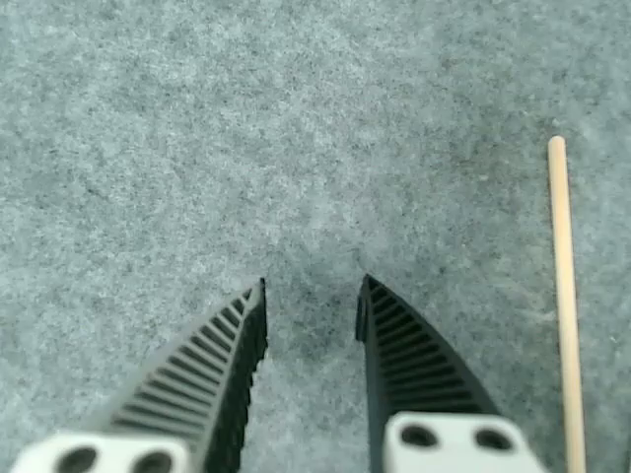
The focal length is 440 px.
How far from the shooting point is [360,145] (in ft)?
0.60

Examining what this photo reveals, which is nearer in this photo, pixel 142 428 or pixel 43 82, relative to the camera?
pixel 142 428

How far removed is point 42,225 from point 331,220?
11.4 centimetres

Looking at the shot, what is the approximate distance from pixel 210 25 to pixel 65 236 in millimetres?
104

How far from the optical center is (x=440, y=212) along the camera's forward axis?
0.596 feet

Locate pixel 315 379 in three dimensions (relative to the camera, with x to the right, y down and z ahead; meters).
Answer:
(0.001, 0.056, 0.175)

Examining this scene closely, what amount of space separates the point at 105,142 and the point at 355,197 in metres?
0.10

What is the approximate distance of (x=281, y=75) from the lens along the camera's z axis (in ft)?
0.60

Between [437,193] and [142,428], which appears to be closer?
[142,428]

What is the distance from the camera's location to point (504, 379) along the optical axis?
0.579 feet

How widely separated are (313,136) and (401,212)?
0.157ft

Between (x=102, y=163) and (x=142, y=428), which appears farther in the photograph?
(x=102, y=163)

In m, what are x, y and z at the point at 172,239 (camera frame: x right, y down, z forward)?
(-0.056, 0.001, 0.177)

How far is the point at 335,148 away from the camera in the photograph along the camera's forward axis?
18.2 centimetres

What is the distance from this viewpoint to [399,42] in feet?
0.61

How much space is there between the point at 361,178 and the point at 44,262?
0.13 meters

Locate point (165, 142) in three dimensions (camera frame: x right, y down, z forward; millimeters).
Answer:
(-59, -39, 180)

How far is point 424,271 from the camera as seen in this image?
180 mm

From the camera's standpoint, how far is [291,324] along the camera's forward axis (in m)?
0.18

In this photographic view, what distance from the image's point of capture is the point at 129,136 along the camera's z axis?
18.0 cm

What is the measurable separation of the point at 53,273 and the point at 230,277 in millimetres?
69
